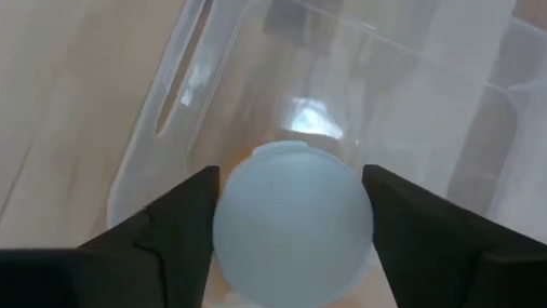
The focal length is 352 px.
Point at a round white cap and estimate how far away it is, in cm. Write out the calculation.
Pixel: (290, 208)
Edges: (220, 198), (366, 260)
Apparent span = √((366 - 220)² + (260 - 198)²) = 159 px
Physical span ≈ 4.2 cm
Distance from the camera = focal length · physical span / apparent span = 352 · 4.2 / 159 = 9.3 cm
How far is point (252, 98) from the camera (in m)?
0.187
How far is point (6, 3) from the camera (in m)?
0.175
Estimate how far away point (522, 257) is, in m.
0.052
